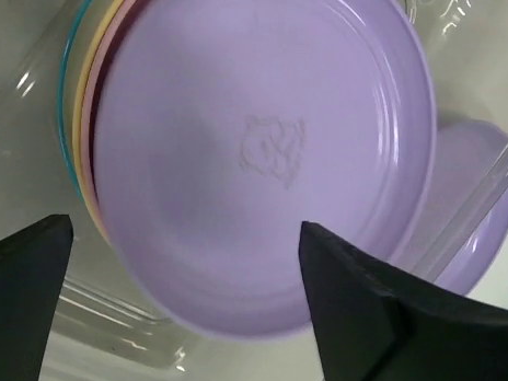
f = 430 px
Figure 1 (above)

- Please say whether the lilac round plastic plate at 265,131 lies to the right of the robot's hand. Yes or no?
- Yes
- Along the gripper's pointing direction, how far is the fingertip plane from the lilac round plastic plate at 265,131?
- 7.6 centimeters
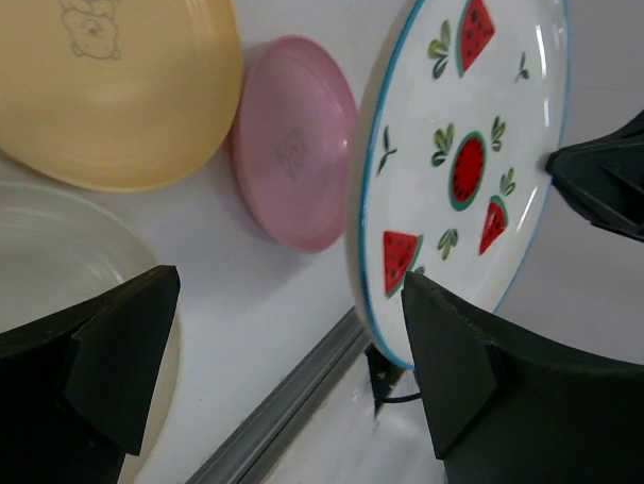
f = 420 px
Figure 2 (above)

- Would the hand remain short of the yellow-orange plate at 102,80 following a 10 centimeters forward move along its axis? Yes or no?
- Yes
